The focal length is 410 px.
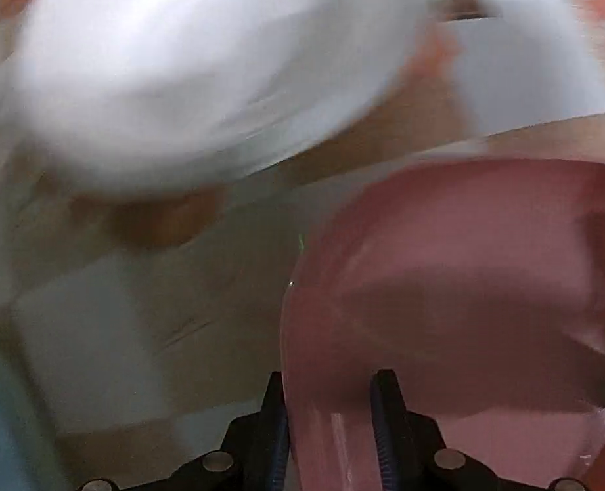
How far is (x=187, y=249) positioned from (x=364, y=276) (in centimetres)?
5.7

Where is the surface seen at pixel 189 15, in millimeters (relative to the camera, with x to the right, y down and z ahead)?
(-43, -87, 130)

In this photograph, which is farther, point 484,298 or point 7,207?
point 7,207

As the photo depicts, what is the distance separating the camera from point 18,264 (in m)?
0.136

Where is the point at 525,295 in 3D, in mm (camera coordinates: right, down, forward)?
(69, 14, 111)

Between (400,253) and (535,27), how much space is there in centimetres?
10.0

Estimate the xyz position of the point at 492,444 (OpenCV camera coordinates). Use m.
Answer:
(0.061, 0.064, 0.109)

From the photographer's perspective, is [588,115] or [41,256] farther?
[41,256]

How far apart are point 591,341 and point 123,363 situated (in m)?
0.163

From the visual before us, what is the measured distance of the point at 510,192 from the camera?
0.354ft

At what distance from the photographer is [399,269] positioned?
4.42 inches

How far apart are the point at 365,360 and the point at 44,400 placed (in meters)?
0.130

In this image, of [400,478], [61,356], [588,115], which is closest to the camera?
[400,478]

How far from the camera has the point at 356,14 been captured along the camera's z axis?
0.123m

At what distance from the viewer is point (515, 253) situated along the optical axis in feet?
0.365

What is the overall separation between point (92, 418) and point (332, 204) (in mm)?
118

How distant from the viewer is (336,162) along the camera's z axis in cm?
12.1

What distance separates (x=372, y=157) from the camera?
12.0 cm

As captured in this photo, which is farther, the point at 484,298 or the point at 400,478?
the point at 484,298

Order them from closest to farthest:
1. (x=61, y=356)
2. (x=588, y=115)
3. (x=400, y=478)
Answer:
1. (x=400, y=478)
2. (x=588, y=115)
3. (x=61, y=356)

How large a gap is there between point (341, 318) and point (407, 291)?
0.021 m

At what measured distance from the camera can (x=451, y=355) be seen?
0.112 metres

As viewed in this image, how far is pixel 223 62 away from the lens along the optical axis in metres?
0.128
